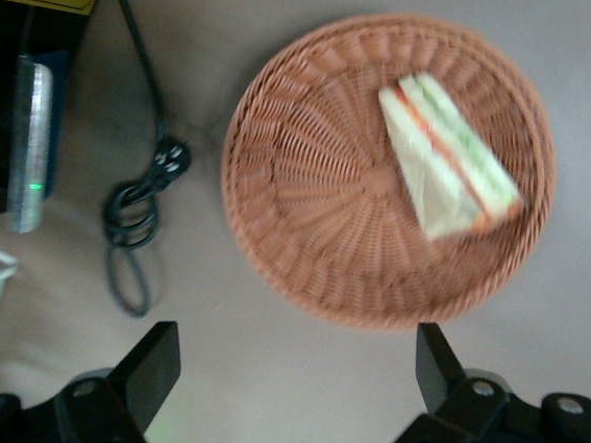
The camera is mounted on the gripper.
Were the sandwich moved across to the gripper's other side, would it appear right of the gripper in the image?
No.
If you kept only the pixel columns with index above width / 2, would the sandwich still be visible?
Yes.
